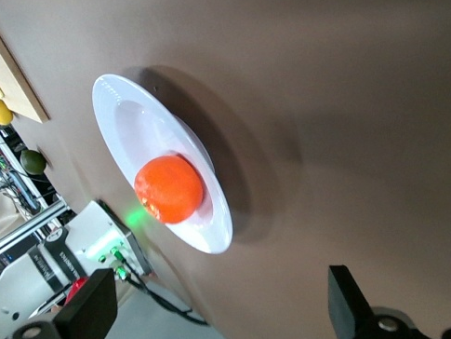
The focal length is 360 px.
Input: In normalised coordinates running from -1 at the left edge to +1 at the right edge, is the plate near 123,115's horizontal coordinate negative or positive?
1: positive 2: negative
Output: 2: negative
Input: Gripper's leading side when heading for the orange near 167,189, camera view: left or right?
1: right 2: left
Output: 2: left
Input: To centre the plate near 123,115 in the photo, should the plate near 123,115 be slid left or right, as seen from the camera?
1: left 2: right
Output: 2: right
